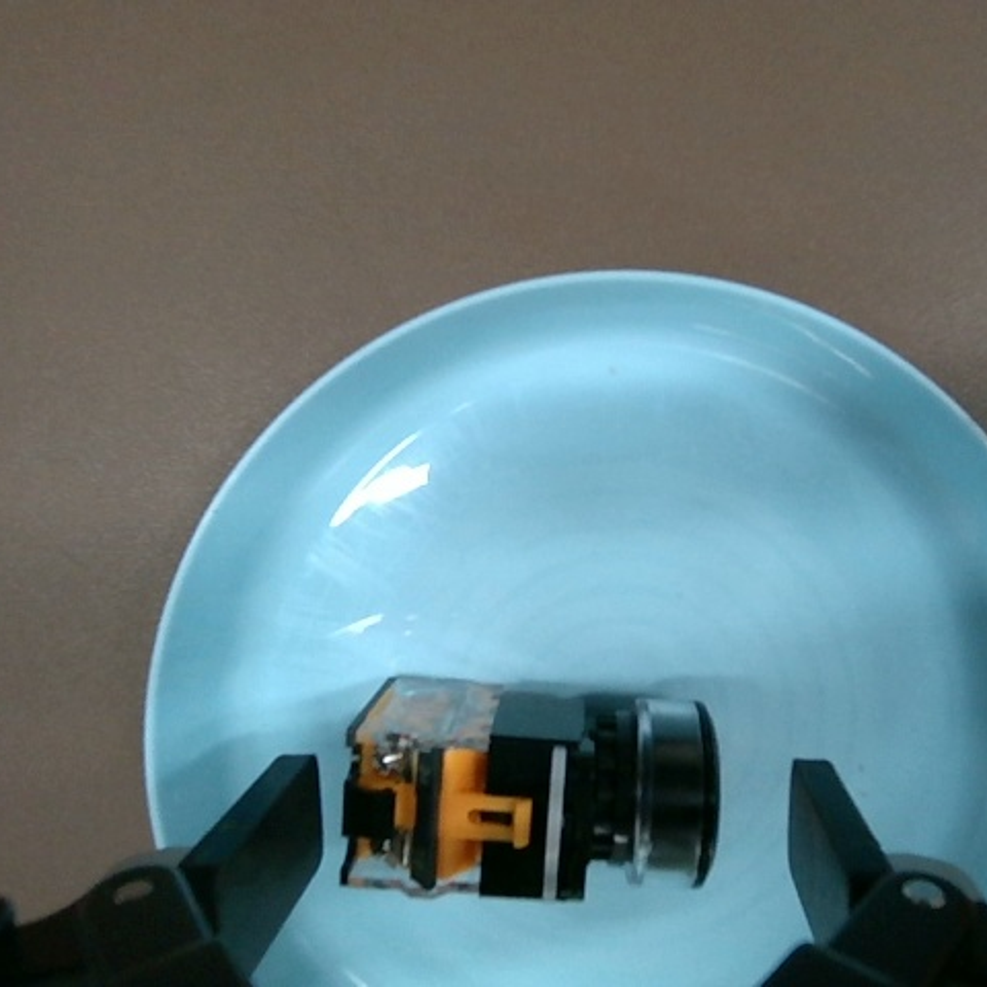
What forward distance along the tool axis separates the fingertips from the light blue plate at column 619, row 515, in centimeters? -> 0.6 cm in the pointing direction.
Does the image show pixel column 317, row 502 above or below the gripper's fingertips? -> In the image, pixel column 317, row 502 is above the gripper's fingertips.
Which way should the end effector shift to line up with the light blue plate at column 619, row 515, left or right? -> Right, as far as I can tell.
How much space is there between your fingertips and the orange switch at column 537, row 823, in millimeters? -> Around 26 mm to the orange switch at column 537, row 823.
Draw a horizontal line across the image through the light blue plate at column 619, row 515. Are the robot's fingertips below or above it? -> In the image, the robot's fingertips are below the light blue plate at column 619, row 515.
